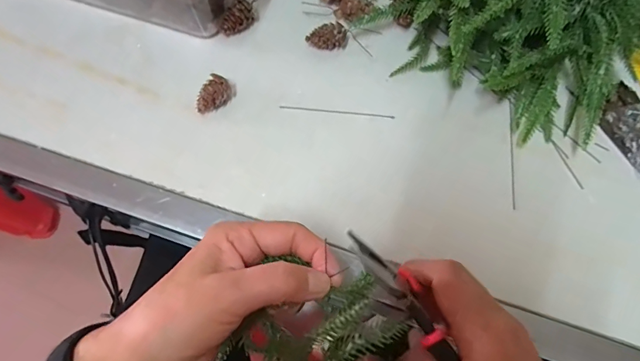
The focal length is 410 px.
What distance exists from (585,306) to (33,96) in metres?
0.50

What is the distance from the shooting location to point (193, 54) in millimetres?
377

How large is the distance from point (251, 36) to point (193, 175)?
144 millimetres

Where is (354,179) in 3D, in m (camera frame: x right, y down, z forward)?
(0.029, -0.001, 0.342)

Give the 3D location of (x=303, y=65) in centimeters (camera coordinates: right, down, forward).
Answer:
(-1.5, -10.5, 37.4)

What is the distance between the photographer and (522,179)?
1.104ft

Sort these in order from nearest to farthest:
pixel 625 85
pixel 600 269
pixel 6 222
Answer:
pixel 600 269
pixel 625 85
pixel 6 222

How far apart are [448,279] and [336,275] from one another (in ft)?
0.21

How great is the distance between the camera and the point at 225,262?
0.753ft

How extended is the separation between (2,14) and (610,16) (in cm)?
54.8

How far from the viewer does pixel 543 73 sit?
33.1cm

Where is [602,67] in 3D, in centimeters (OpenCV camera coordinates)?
(21.8, -8.7, 31.5)

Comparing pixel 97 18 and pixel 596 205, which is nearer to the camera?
pixel 596 205

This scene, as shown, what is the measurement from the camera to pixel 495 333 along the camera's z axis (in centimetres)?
21.6

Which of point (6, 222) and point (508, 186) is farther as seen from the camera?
point (6, 222)

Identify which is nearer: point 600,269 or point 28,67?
point 600,269

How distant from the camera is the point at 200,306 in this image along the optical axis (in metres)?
0.21

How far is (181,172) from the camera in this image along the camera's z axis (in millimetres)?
349

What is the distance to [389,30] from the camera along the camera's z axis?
382mm

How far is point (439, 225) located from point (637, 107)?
196 millimetres

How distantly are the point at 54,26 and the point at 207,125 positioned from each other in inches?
7.17

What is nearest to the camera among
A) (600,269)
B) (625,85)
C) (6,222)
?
(600,269)

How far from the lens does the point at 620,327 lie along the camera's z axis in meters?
0.31
